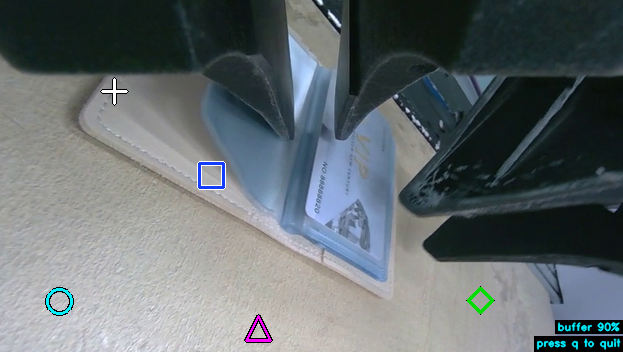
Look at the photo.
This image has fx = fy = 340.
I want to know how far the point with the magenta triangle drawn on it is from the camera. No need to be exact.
0.12 m
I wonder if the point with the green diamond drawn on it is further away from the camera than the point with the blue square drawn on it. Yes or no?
Yes
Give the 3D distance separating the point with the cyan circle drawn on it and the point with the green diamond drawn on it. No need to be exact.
0.30 m
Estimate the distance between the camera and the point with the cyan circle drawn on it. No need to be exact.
0.08 m
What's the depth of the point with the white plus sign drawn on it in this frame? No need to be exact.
0.10 m
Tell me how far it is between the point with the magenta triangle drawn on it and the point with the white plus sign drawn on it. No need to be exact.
0.09 m
